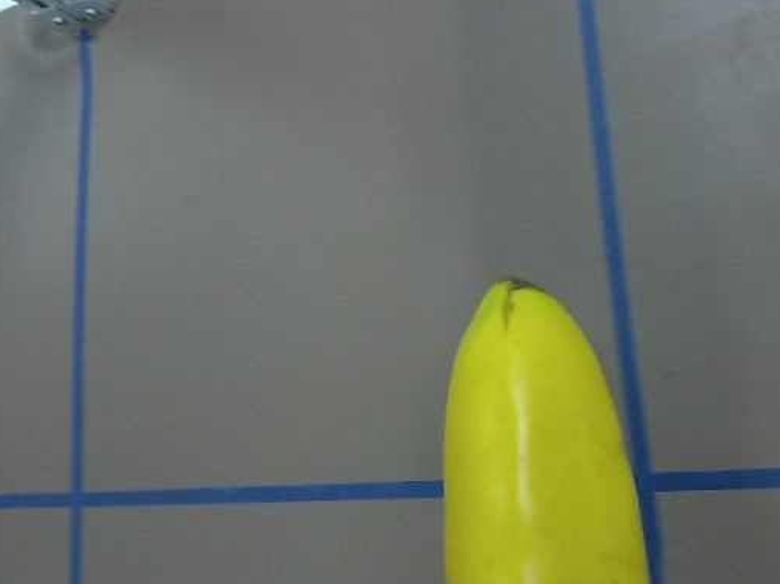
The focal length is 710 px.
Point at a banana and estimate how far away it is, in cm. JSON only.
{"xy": [542, 514], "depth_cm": 13.6}
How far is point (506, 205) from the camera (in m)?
0.442
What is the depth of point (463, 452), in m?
0.152
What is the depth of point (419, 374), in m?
0.439
